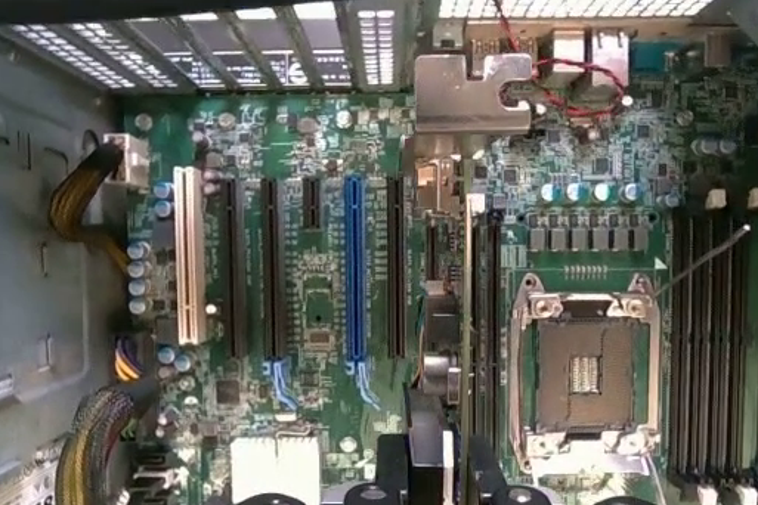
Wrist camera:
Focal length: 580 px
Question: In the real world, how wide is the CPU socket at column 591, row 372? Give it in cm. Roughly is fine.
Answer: 8 cm.

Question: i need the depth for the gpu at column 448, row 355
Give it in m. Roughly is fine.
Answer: 0.15 m.

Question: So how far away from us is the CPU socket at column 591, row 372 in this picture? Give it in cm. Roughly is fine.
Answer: 29 cm.

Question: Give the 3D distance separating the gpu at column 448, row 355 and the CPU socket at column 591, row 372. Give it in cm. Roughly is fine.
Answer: 17 cm.

